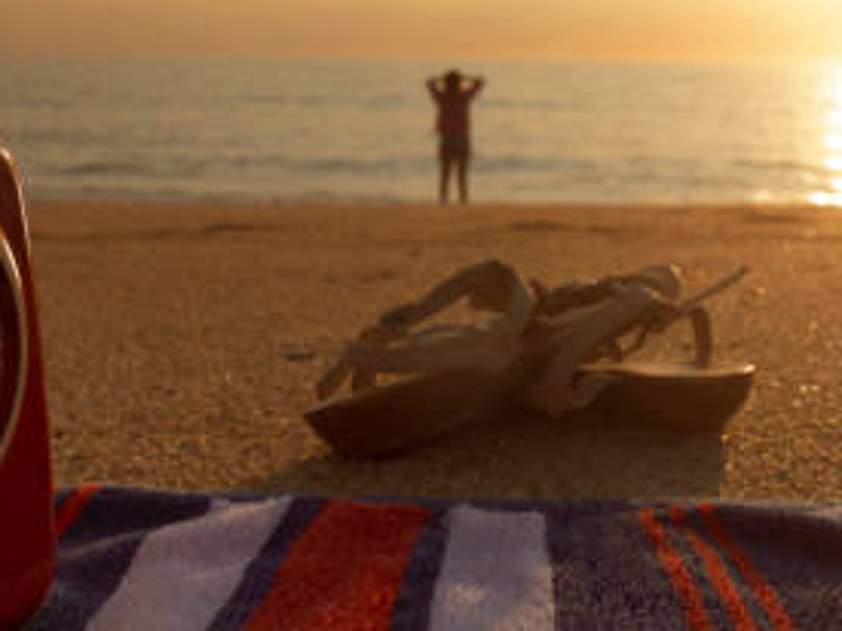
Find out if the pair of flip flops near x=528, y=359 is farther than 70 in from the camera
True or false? false
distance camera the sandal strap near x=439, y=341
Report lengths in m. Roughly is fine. The sandal strap near x=439, y=341 sits about 0.98 m away.
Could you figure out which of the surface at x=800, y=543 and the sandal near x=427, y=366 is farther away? The sandal near x=427, y=366 is further away.
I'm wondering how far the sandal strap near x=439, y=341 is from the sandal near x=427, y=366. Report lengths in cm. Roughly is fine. I'd say 2 cm.
